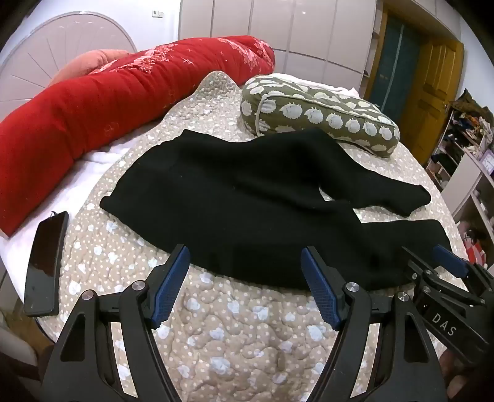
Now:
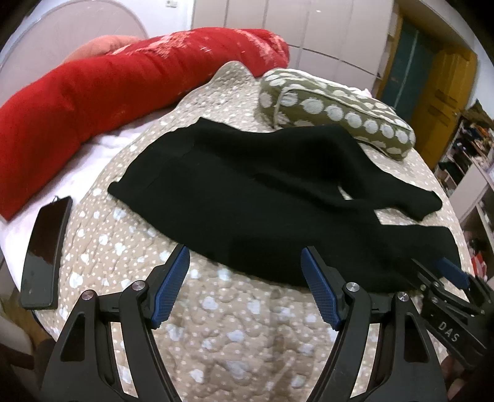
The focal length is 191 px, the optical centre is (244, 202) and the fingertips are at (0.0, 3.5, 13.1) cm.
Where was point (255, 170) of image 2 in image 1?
[238, 179]
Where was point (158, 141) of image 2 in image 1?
[145, 155]
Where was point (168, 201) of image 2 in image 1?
[154, 212]
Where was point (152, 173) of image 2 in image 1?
[140, 187]
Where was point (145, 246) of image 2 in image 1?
[135, 255]
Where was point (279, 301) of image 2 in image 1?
[258, 301]
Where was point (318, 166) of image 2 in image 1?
[297, 170]
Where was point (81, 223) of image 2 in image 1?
[77, 236]
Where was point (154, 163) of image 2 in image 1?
[142, 177]
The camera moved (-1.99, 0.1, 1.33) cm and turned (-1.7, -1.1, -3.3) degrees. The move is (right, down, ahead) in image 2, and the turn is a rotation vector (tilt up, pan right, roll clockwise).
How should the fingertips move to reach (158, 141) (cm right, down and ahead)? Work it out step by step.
Same point in image 1: (145, 155)
Lens distortion: too large to triangulate
Depth by eye ≈ 27.3 cm
Right of the camera ≈ -13.8 cm
Down from the camera ≈ -9.9 cm
From the fingertips = (right, down, depth) - fingertips = (-13.8, -9.9, 27.3) - (0.0, 3.5, 13.1) = (-13.8, -13.4, 14.2) cm
Between the fingers? no
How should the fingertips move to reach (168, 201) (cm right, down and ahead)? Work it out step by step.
Same point in image 1: (154, 212)
Lens distortion: too large to triangulate
Depth by eye ≈ 19.1 cm
Right of the camera ≈ -8.0 cm
Down from the camera ≈ -0.2 cm
From the fingertips = (right, down, depth) - fingertips = (-8.0, -0.2, 19.1) - (0.0, 3.5, 13.1) = (-8.0, -3.7, 6.0) cm
Between the fingers? no
